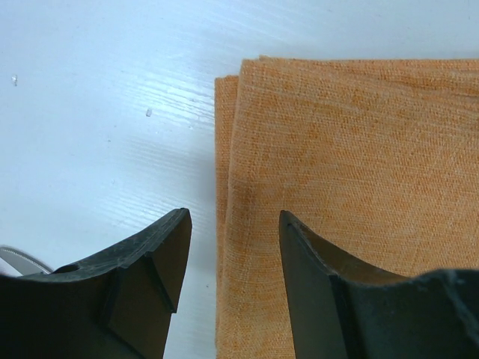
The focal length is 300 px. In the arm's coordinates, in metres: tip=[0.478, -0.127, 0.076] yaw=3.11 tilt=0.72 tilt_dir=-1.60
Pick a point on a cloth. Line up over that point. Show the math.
Cloth: at (361, 146)
Going straight down, the gripper lands at: (233, 201)
Error right in the picture: about 0.077 m
Error up in the picture: about 0.033 m
Picture right, in the arm's axes = (cos(yaw), sin(yaw)) = (cos(3.11), sin(3.11)) = (-1.000, 0.032)
Picture up, in the arm's axes = (-sin(yaw), cos(yaw)) = (-0.032, -1.000)
Move = error right * picture right + error up * picture up = 0.077 * (-1.000, 0.032) + 0.033 * (-0.032, -1.000) = (-0.078, -0.031) m
Target = tip + move = (0.478, -0.127) + (-0.078, -0.031) = (0.400, -0.158) m
Length of the move = sqrt((-0.078)^2 + (-0.031)^2) = 0.084 m
Already lined up (within 0.02 m)? 0.084 >= 0.02, so no
